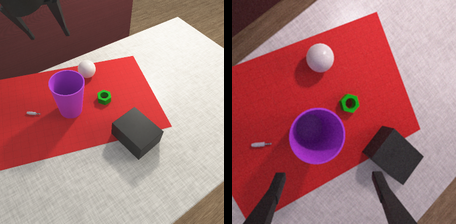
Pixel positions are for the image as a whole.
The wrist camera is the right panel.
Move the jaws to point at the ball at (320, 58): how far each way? Left 15 mm; up 90 mm
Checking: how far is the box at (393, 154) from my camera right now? About 387 mm
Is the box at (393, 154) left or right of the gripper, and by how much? Right 143 mm
